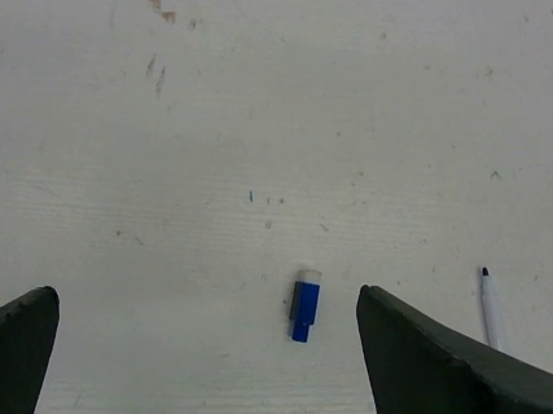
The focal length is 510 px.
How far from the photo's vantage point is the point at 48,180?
27.1 centimetres

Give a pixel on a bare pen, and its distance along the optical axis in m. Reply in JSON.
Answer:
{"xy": [490, 307], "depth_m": 0.314}

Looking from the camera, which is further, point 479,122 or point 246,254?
point 479,122

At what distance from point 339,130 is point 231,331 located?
5.36 inches

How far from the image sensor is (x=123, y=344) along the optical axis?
0.269 meters

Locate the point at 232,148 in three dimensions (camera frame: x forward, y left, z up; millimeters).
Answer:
(295, 26, 34)

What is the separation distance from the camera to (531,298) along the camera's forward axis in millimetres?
324

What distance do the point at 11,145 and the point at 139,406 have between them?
160mm

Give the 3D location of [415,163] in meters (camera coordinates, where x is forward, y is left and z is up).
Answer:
(0.318, -0.085, 0.027)

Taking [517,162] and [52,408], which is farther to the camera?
[517,162]

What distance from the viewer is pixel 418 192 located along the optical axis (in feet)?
1.038

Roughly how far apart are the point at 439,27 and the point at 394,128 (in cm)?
7.7

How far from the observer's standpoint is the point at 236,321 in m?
0.283

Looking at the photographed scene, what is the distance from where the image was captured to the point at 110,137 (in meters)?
0.281

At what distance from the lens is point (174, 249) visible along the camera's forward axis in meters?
0.281

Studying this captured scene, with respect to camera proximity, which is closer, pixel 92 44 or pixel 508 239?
pixel 92 44

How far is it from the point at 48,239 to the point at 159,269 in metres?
0.063

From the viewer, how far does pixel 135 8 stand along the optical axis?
0.293 meters
